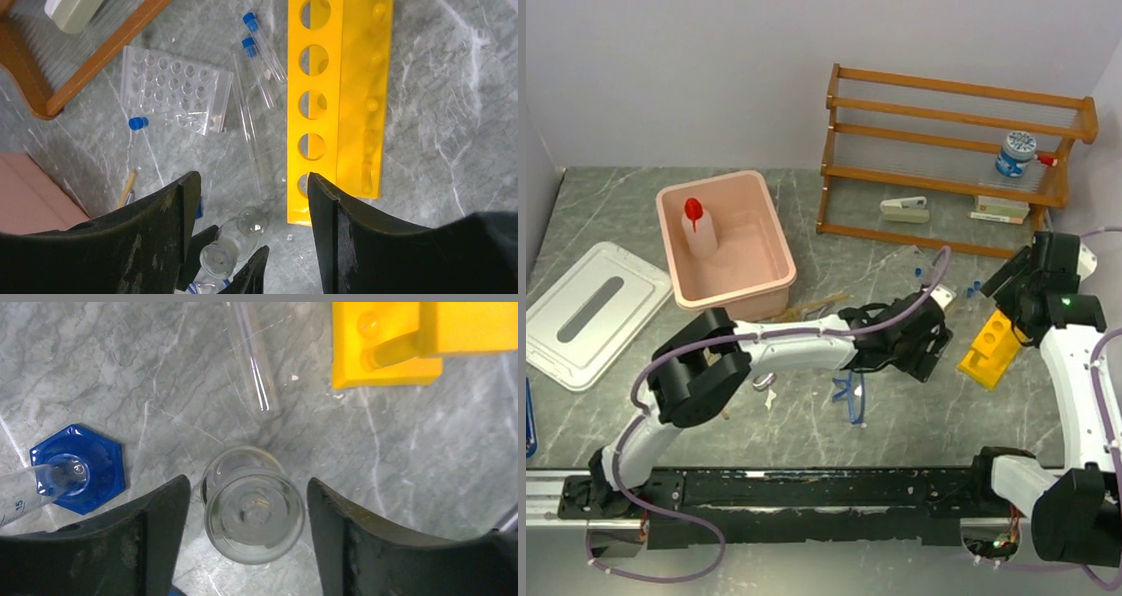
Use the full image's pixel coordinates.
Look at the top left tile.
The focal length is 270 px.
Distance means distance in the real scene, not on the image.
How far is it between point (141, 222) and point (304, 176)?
151 mm

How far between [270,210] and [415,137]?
18.2 cm

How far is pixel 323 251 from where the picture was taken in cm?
11.0

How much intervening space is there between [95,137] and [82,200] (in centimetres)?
12.5

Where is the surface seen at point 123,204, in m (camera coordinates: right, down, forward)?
(-0.222, 0.092, 0.417)

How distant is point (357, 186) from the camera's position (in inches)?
10.66

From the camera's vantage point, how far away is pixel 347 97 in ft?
0.835

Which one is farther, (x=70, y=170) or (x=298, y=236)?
(x=70, y=170)

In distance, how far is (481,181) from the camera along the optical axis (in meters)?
0.247

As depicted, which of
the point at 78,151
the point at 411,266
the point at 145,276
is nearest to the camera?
the point at 411,266

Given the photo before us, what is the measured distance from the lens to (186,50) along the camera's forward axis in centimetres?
32.8

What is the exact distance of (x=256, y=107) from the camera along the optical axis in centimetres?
31.0

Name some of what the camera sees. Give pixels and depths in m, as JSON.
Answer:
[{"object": "capped tubes", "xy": [259, 39], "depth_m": 0.292}]

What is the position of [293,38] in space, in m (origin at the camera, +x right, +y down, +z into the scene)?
(0.021, -0.078, 0.193)

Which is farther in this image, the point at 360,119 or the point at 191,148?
the point at 191,148

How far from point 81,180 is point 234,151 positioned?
30.2cm

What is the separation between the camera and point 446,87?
241mm

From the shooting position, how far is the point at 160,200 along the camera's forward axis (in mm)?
99
